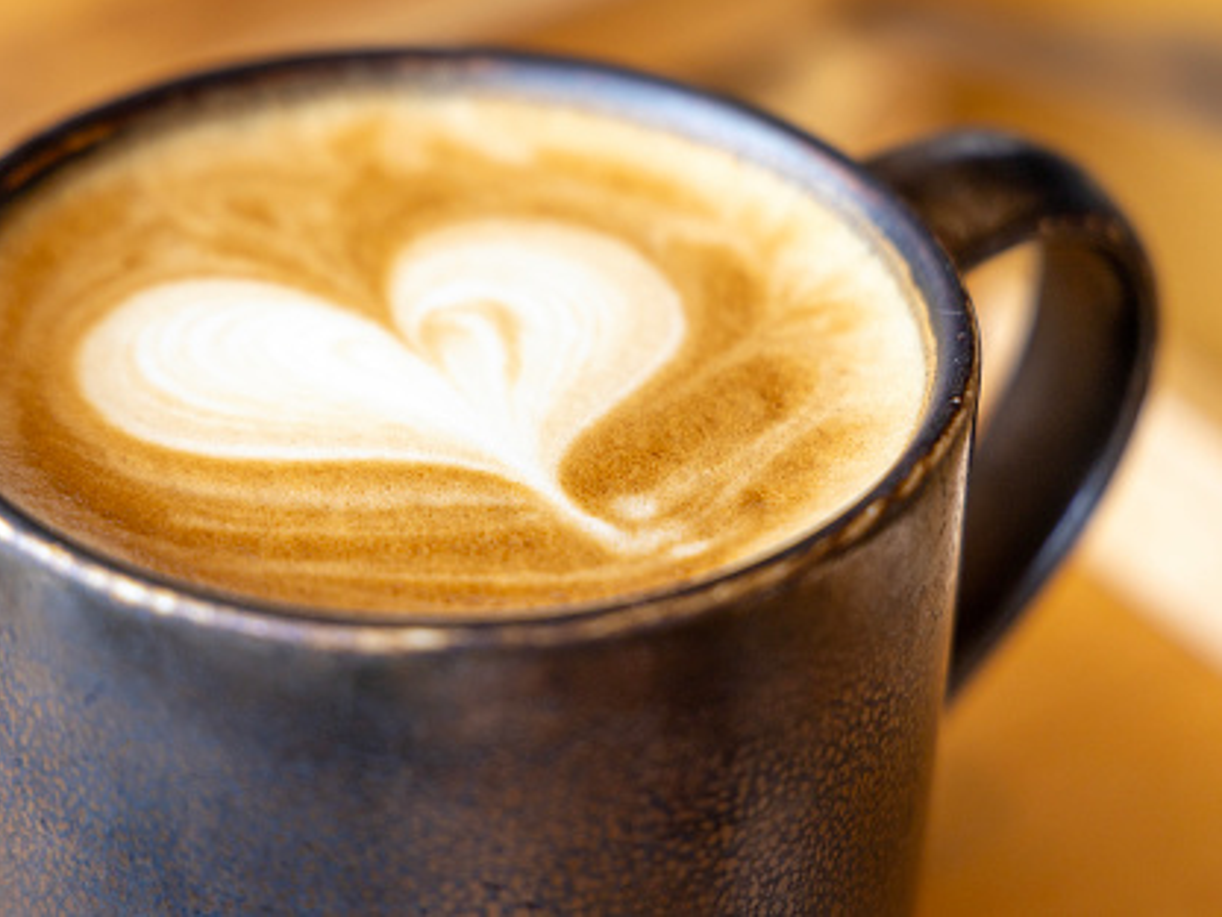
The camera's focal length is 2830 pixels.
How far back from the lens is the mug handle at pixel (1050, 371)? Reply in plain English. From the viewpoint of this photo, the mug handle at pixel (1050, 371) is 0.250 m away.
